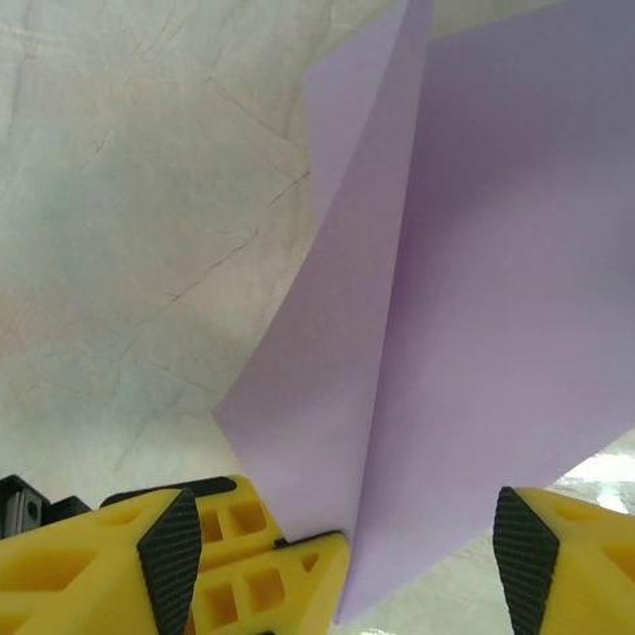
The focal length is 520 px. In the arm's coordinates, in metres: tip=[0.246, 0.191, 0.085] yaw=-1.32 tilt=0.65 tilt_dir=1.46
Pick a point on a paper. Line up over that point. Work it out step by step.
Paper: pixel (509, 340)
Where the gripper would land: (494, 386)
Error right in the image ≈ 0.004 m
Error up in the image ≈ 0.015 m
Image right, in the arm's axes = (cos(yaw), sin(yaw)) = (cos(-1.32), sin(-1.32)) = (0.248, -0.969)
Image up, in the arm's axes = (-sin(yaw), cos(yaw)) = (0.969, 0.248)
Move = error right × image right + error up × image up = 0.004 × (0.248, -0.969) + 0.015 × (0.969, 0.248) = (0.016, 0.000) m
New position = tip + move = (0.246, 0.191) + (0.016, 0.000) = (0.262, 0.191) m
Distance to move = √(0.016² + 0.000²) = 0.016 m
Lined up before moving (within 0.02 m)? 0.016 < 0.02, so yes
